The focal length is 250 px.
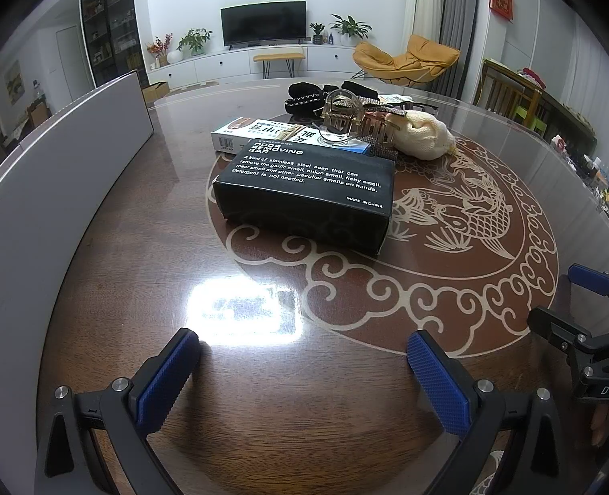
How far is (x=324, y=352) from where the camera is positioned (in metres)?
0.11

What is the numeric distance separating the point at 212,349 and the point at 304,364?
0.04m

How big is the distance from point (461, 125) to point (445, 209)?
26.7cm

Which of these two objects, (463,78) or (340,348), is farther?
(463,78)

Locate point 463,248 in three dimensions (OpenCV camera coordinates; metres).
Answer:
(0.112, -0.001, 0.149)

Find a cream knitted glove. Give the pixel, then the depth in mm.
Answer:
[423, 136], 177 mm

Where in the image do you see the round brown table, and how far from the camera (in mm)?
(268,385), 98 mm

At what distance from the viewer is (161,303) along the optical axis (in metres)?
0.12

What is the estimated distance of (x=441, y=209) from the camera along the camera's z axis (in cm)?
17.2

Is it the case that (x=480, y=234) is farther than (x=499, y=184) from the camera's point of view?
No

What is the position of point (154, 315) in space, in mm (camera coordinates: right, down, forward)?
(-84, 37, 117)

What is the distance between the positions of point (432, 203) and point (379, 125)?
0.08 meters

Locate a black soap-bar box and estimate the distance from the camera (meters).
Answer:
(308, 192), 0.125 meters

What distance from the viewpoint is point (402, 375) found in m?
0.10

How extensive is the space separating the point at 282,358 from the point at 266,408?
25 millimetres

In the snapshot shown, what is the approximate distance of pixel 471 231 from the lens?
159 mm

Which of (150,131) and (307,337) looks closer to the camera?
(307,337)

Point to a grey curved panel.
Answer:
[67, 152]

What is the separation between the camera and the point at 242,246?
147mm

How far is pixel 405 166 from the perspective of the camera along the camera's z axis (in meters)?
0.21

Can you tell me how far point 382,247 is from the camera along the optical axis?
5.81 inches
